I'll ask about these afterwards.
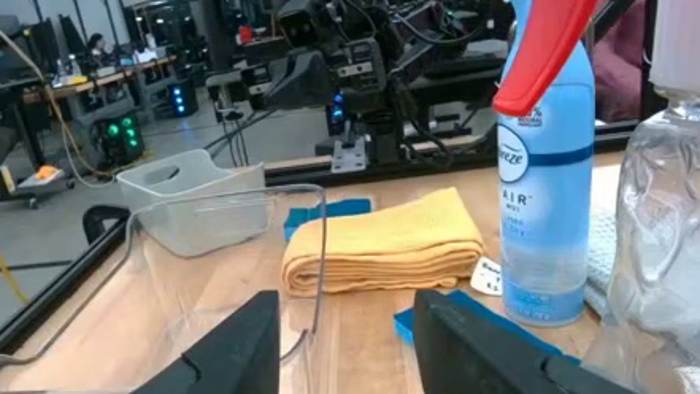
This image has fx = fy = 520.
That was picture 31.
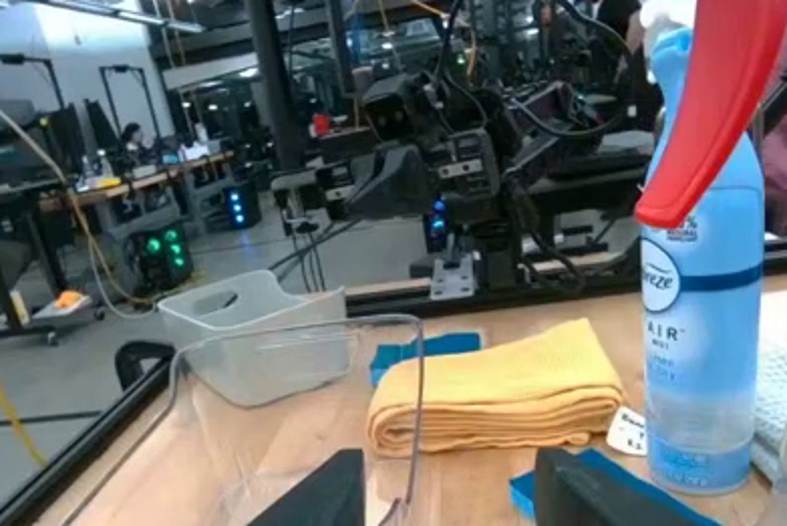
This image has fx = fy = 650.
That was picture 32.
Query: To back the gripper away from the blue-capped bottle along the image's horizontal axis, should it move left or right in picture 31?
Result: left
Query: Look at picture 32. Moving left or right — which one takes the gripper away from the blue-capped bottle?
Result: left
